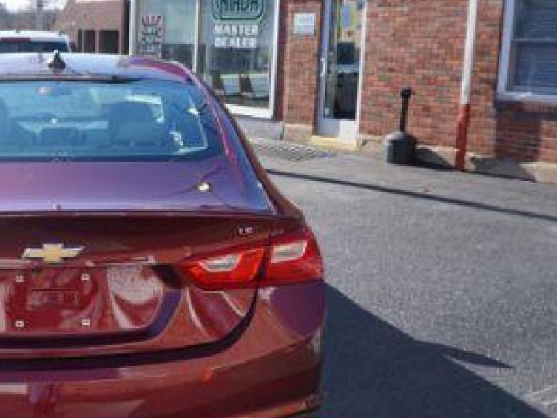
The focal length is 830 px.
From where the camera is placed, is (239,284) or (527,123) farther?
(527,123)

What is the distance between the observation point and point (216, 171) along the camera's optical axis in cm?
296

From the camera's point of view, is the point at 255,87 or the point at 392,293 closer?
the point at 392,293

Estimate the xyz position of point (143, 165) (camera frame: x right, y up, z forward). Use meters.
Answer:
(-0.48, 0.15, 2.92)

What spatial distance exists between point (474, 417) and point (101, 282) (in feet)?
7.09

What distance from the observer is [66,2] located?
28.2m

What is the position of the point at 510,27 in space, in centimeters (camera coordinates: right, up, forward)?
(282, 225, 1076)

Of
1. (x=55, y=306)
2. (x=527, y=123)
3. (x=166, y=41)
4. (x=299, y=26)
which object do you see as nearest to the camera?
(x=55, y=306)

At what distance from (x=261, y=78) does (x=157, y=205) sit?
12045mm

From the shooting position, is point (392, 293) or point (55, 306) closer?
point (55, 306)

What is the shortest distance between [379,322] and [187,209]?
9.26 ft

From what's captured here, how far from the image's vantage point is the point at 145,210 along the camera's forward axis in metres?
2.50

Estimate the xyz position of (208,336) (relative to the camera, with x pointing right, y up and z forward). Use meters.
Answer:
(-0.21, -0.38, 2.50)

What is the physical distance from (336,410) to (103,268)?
70.2 inches

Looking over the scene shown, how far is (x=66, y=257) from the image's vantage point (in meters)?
2.35

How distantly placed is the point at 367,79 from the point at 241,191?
997 centimetres

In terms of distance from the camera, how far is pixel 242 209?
8.71 ft

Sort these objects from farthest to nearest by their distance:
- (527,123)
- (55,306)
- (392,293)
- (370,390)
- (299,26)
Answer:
1. (299,26)
2. (527,123)
3. (392,293)
4. (370,390)
5. (55,306)

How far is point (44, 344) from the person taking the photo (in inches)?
92.6

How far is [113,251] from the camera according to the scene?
2.39 metres

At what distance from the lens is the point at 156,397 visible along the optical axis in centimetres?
241

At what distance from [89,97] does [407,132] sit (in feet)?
29.1

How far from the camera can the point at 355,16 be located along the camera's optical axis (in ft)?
41.7
